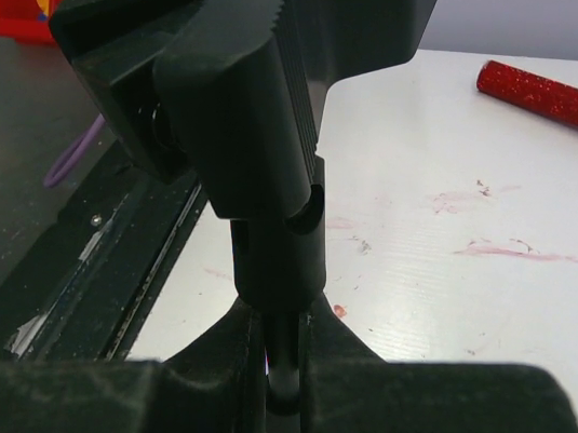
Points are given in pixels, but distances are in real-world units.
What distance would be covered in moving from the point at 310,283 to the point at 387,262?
303 mm

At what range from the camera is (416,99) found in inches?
22.11

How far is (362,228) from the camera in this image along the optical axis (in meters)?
0.414

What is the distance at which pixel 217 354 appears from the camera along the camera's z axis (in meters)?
0.081

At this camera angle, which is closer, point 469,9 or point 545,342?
point 545,342

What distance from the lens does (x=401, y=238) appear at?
402 millimetres

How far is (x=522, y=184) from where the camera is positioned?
44.1cm

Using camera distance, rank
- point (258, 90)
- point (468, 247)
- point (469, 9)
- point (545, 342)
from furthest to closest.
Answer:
point (469, 9) > point (468, 247) > point (545, 342) > point (258, 90)

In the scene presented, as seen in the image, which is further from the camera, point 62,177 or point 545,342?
point 62,177

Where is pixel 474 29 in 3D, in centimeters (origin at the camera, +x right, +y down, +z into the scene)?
(29.0, -29.2, 65.6)

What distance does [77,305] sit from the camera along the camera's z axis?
0.375 m

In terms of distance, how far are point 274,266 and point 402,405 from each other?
0.193 ft

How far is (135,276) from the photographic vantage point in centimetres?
39.2

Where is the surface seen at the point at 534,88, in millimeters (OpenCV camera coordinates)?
(299, -157, 507)

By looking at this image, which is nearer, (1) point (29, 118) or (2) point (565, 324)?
(2) point (565, 324)

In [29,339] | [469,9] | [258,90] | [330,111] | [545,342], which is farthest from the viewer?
[469,9]

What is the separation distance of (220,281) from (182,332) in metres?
0.056

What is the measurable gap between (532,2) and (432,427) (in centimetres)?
75.5

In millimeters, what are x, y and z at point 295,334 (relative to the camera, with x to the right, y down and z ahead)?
(1, 26, 92)

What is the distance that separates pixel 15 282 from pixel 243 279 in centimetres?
38.7

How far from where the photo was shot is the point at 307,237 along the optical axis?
0.281 feet

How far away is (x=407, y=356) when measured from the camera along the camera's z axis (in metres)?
0.321

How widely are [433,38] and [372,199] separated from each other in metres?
0.387
